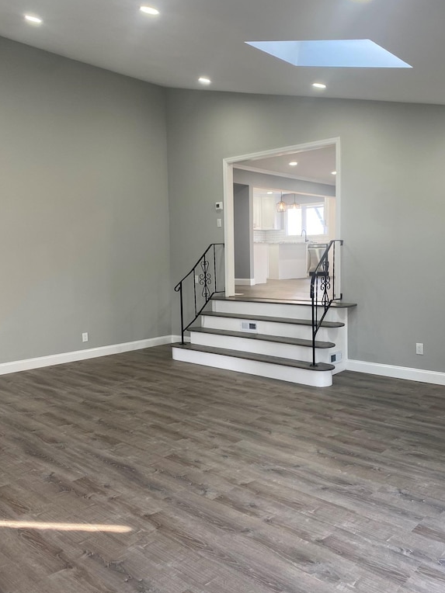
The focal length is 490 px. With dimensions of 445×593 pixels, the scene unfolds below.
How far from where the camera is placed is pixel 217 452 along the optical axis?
330 cm

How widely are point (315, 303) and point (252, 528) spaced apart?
334 centimetres

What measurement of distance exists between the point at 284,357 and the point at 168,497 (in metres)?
2.90

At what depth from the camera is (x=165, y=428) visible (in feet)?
12.4

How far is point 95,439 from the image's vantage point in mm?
3583

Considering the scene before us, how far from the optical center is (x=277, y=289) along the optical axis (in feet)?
29.9

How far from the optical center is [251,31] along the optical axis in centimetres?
356

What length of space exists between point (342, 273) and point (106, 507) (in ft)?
12.3

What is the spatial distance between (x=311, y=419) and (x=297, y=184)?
8504 mm

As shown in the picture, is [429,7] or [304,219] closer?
[429,7]

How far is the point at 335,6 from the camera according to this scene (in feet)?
9.18

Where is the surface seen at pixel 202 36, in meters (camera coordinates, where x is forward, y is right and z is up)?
(4.02, -0.16, 2.13)

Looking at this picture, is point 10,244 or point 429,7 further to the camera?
point 10,244

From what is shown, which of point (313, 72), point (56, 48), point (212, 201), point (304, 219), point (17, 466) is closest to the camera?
point (17, 466)

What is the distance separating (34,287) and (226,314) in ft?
7.62

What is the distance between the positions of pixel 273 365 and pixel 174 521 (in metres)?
2.85

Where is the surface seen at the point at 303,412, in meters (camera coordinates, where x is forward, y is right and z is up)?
(4.06, 0.66, -0.95)

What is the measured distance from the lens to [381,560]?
209 cm

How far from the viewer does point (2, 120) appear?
5442 mm

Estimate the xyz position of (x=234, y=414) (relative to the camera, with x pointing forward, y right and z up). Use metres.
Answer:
(4.07, 0.10, -0.96)

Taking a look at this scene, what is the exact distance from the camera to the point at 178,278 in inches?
288

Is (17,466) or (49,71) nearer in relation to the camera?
(17,466)

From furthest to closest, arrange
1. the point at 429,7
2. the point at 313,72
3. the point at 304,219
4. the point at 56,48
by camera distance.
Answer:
the point at 304,219
the point at 56,48
the point at 313,72
the point at 429,7
